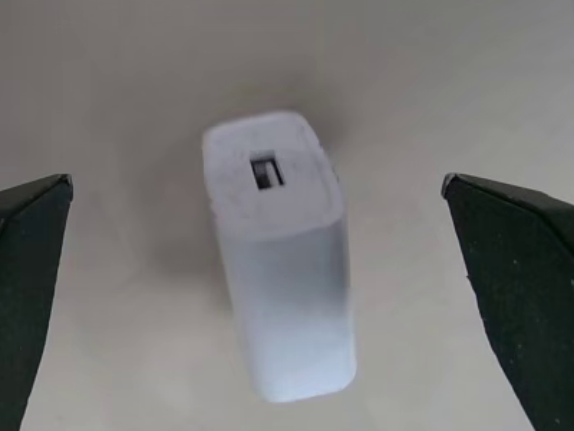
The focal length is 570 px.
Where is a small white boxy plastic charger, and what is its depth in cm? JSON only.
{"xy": [269, 174], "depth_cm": 10.3}
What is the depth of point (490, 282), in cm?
8.8
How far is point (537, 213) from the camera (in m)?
0.07
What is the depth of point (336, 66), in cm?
11.3
